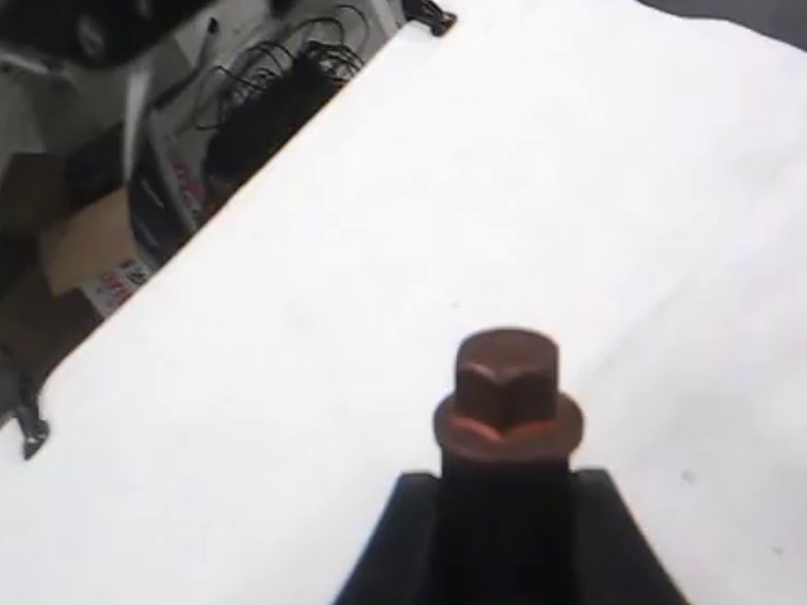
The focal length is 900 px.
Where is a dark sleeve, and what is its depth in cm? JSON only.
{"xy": [505, 596], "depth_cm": 10.2}
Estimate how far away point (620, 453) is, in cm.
36.7
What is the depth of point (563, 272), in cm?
45.2
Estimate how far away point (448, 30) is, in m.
0.663
